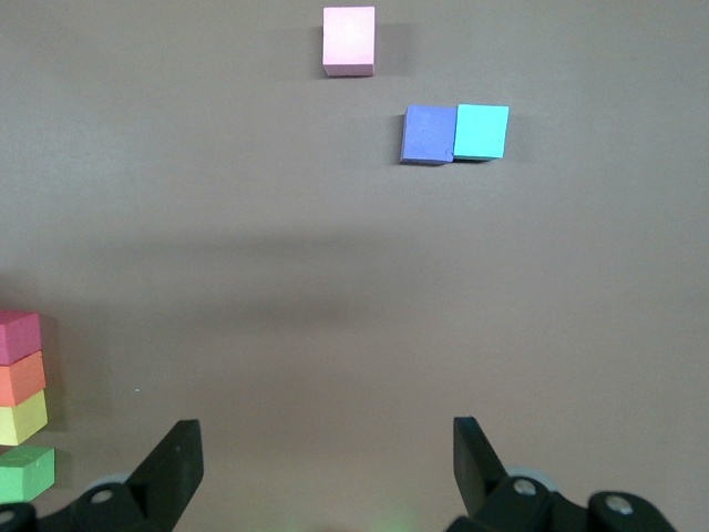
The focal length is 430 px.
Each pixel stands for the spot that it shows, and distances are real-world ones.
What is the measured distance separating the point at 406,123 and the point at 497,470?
45.0cm

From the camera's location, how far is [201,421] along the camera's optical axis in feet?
2.178

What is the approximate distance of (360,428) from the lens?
65.1cm

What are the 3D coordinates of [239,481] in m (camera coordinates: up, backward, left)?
(-0.342, -0.681, 0.188)

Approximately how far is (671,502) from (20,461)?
100.0cm

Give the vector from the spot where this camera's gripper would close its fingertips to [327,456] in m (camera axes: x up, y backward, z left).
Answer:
(-0.232, -0.499, 0.035)

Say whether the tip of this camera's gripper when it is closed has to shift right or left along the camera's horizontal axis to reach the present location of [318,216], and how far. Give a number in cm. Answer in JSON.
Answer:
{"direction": "left", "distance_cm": 4.2}

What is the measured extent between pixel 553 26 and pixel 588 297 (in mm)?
356

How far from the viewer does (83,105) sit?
1.900 ft

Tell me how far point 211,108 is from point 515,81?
399mm

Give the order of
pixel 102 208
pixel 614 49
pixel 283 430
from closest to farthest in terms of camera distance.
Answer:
1. pixel 614 49
2. pixel 102 208
3. pixel 283 430

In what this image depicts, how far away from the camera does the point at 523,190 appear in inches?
22.37

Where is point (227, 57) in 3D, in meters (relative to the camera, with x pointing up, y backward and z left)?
(0.276, -0.557, 0.169)

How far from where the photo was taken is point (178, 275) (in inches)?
24.37

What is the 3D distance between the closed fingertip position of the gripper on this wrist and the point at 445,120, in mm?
423

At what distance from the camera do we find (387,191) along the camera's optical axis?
0.579 metres

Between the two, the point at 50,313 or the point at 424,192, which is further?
the point at 50,313

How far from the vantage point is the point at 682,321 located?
0.590 meters

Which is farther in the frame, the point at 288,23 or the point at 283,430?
the point at 283,430

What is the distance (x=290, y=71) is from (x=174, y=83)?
0.517 feet

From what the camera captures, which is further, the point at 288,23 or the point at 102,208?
the point at 102,208

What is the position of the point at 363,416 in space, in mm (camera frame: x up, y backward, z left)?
(-224, -646, -10)

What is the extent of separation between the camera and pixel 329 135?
569mm

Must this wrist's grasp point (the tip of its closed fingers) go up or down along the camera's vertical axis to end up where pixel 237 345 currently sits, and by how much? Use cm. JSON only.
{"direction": "down", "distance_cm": 5.5}

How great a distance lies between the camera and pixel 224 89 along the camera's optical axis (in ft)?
1.853

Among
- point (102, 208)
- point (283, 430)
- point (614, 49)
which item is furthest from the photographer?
point (283, 430)

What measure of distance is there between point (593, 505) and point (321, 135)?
0.535 m
